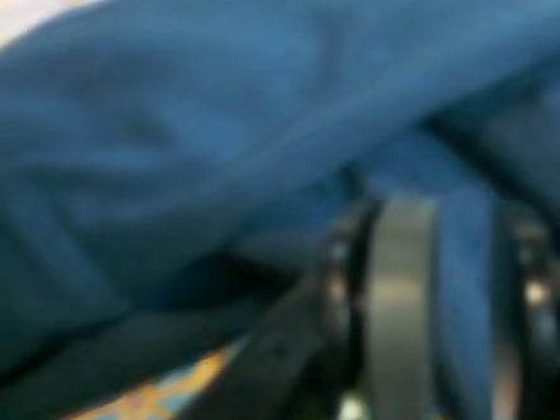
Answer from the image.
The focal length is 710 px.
Comparing the point at (x=7, y=3) with the point at (x=387, y=306), the nearer to the camera is the point at (x=387, y=306).
The point at (x=306, y=213) is at a depth of 20.2 centimeters.
The point at (x=262, y=392) appears at a camera distance of 7.9 centimeters.
